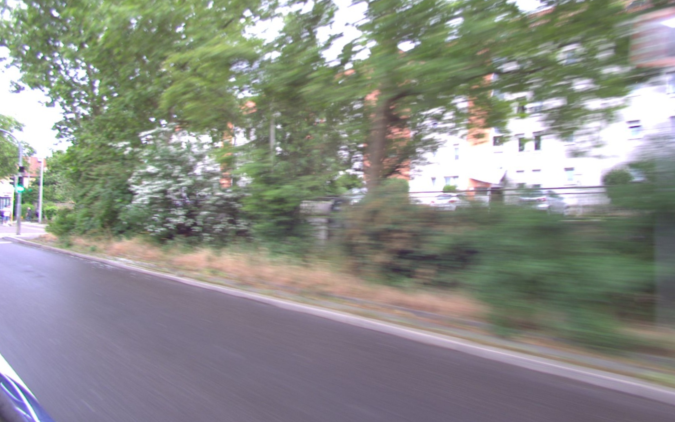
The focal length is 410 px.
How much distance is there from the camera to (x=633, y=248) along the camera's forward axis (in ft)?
15.0

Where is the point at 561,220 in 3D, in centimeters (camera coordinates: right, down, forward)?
(233, 10, 416)

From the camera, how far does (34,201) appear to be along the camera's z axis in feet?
173

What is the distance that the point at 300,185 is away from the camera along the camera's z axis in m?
8.22

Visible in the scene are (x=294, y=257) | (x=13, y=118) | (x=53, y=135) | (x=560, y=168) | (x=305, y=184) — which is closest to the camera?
(x=294, y=257)

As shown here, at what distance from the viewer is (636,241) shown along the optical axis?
14.2 ft

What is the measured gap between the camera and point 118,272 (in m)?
10.4

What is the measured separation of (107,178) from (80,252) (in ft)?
8.67

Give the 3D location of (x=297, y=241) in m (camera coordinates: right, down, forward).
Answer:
(-0.82, 0.61, 8.37)

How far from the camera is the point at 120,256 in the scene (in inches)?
469

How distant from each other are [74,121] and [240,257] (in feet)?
54.2

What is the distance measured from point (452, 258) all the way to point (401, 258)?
76cm

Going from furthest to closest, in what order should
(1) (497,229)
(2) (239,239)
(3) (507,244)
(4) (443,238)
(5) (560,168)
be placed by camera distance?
(5) (560,168), (2) (239,239), (4) (443,238), (1) (497,229), (3) (507,244)

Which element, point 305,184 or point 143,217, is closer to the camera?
point 305,184

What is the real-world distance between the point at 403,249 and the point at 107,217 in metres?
11.9

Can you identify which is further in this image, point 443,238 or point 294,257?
point 294,257

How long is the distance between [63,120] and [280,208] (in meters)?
16.5

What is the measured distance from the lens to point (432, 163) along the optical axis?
1295cm

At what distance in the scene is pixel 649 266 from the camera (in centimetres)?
377

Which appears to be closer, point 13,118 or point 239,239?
point 239,239

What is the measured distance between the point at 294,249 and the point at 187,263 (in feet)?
9.15

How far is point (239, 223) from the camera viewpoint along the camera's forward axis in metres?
10.5

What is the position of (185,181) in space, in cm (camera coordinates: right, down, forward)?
(-381, -74, 1035)
